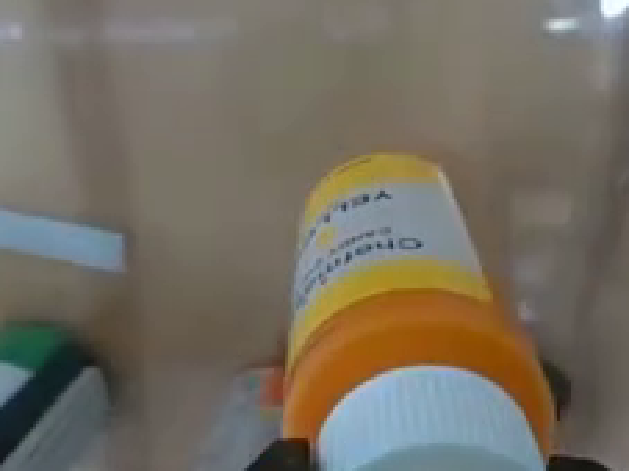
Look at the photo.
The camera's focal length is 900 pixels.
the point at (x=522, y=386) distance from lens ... 4.1 inches
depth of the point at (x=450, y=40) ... 7.5 inches
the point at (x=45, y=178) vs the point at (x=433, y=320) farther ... the point at (x=45, y=178)
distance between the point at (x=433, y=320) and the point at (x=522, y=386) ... 0.5 inches
